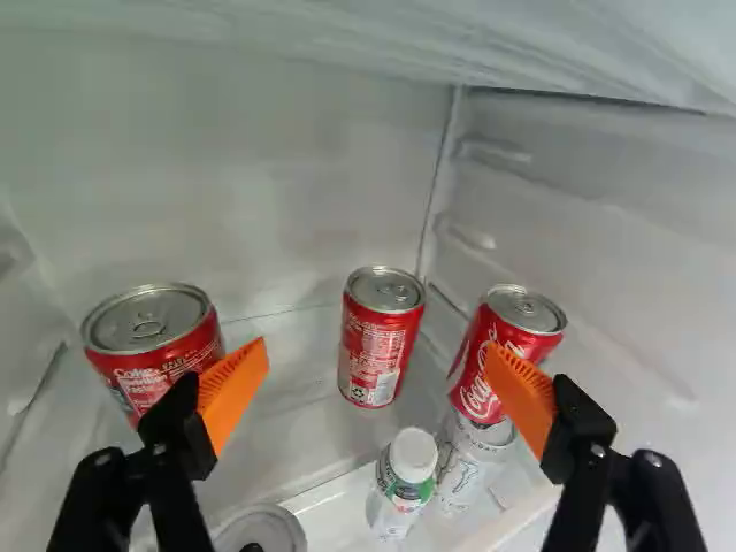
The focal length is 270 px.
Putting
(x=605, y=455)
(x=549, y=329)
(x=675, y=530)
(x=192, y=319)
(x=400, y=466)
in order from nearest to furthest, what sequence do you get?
1. (x=675, y=530)
2. (x=605, y=455)
3. (x=192, y=319)
4. (x=549, y=329)
5. (x=400, y=466)

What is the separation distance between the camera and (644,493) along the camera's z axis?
9.2 centimetres

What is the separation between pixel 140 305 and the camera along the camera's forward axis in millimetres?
144

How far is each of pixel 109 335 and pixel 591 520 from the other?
0.660 ft

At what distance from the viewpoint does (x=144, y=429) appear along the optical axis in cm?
10.2

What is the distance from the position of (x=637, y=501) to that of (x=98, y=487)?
0.615 ft

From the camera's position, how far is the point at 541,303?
0.659ft

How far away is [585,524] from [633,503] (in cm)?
3.8

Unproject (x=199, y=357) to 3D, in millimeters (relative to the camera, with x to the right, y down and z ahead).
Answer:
(-94, 34, 143)

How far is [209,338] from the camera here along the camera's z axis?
0.148 meters

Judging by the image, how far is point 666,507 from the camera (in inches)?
3.30

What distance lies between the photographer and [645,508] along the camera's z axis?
0.294 ft

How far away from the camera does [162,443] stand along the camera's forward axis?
0.101m

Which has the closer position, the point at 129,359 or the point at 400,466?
the point at 129,359

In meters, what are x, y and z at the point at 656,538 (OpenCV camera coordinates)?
(0.083, 0.074, 0.078)

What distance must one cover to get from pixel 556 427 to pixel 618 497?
31 millimetres

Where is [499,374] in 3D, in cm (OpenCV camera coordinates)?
(7.1, 5.0, 16.5)

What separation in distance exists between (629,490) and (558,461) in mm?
24

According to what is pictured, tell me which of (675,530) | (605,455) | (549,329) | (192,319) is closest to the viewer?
(675,530)

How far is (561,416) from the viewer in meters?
0.114

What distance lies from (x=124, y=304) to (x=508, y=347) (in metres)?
0.228

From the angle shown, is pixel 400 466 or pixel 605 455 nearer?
pixel 605 455

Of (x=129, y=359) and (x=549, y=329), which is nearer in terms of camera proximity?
(x=129, y=359)
